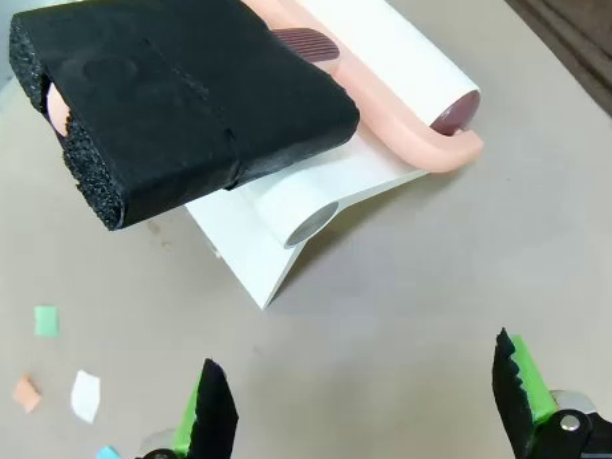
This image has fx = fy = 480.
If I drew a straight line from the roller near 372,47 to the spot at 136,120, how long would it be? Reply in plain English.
Estimated: 11 centimeters.
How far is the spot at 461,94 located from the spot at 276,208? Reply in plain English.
9 centimeters or so.
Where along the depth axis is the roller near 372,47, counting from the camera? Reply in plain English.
19 centimeters from the camera.
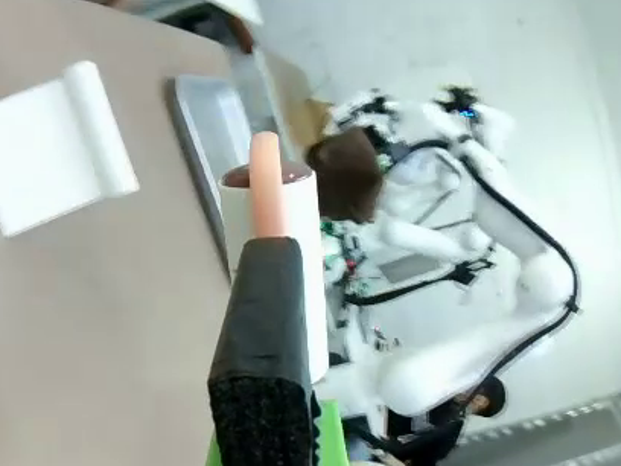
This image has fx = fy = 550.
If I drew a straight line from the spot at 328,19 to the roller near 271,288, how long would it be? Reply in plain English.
Estimated: 405 centimeters.
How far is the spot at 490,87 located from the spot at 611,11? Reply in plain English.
108 centimeters or so.
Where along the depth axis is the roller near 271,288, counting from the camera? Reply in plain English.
13 centimeters from the camera.
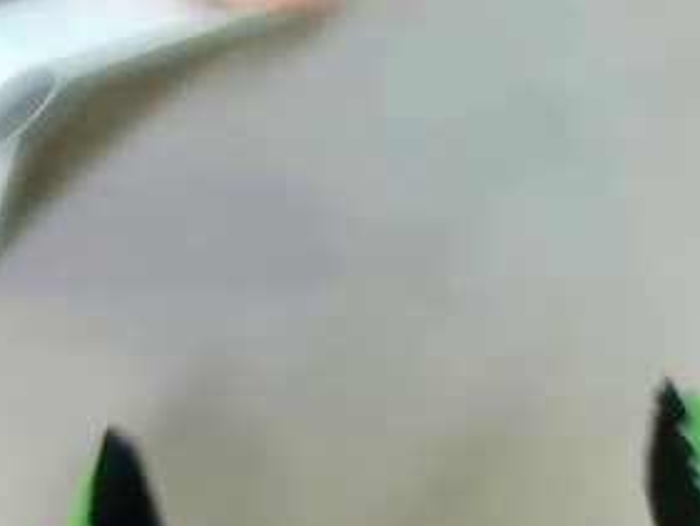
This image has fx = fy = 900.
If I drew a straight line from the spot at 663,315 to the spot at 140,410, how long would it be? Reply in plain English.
Estimated: 15 centimeters.
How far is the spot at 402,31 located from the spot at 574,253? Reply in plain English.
8 centimeters or so.
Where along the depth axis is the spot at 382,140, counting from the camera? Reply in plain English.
24 centimeters from the camera.
